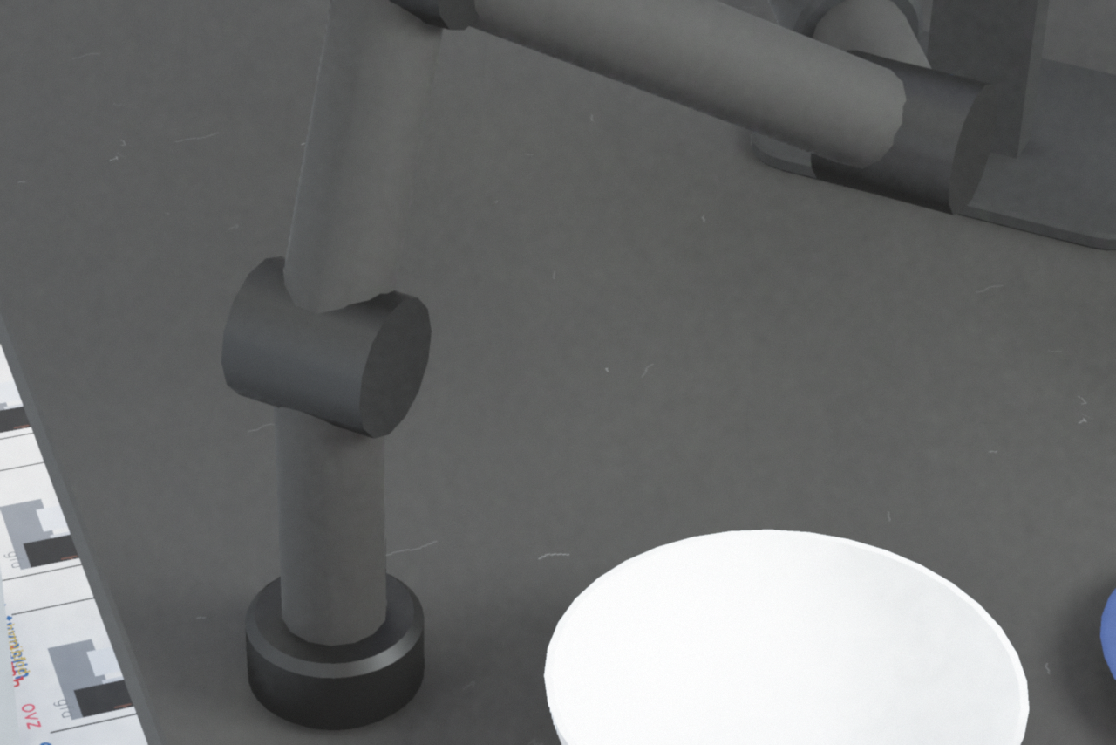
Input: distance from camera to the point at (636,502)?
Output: Approximately 1287 millimeters.
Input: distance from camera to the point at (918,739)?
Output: Approximately 1145 millimeters.
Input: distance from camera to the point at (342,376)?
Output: Approximately 1060 millimeters.
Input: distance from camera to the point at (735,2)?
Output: Approximately 1685 millimeters.
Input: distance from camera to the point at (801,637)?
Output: Approximately 1182 millimeters.
